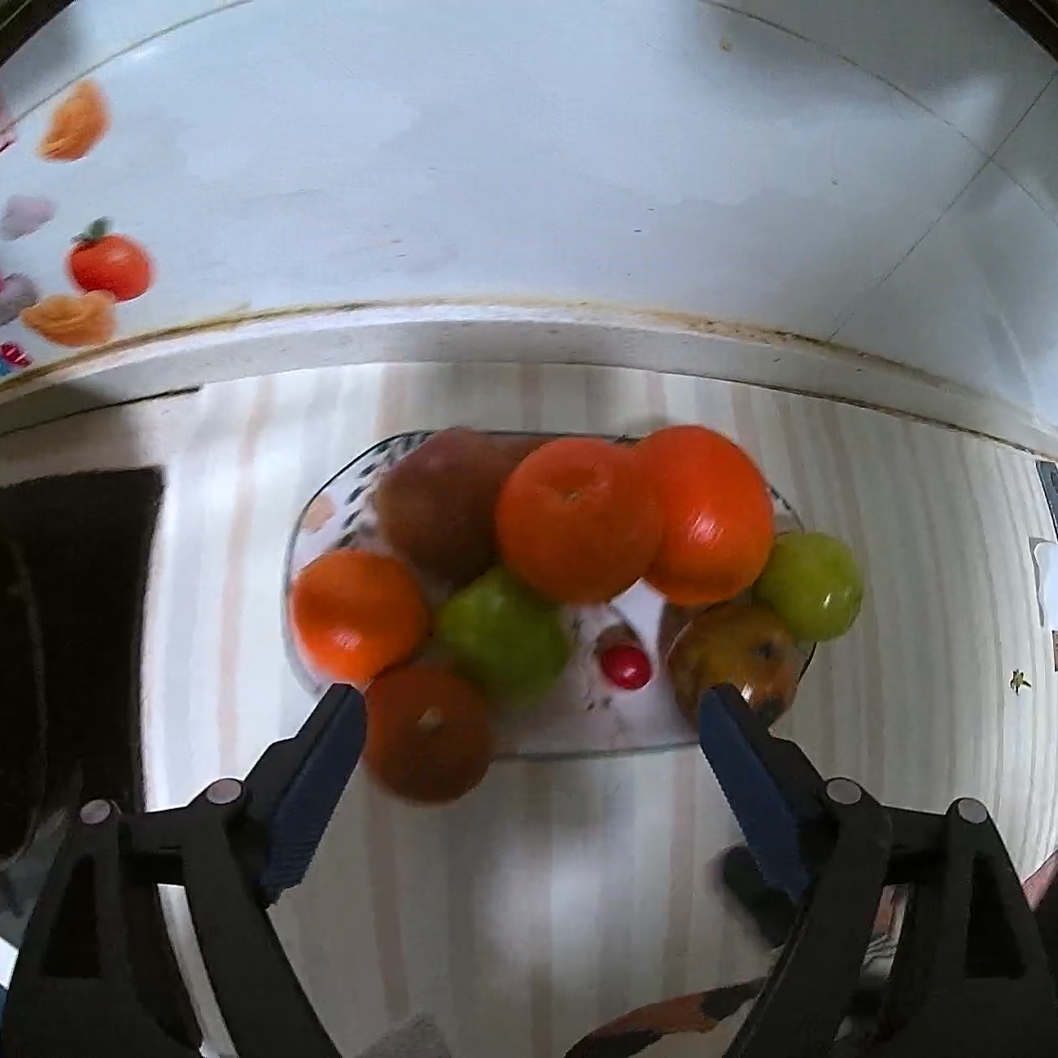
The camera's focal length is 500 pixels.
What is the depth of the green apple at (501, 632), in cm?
20.8
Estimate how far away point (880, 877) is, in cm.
4.8
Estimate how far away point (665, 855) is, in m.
0.225
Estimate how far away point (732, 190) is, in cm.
17.0
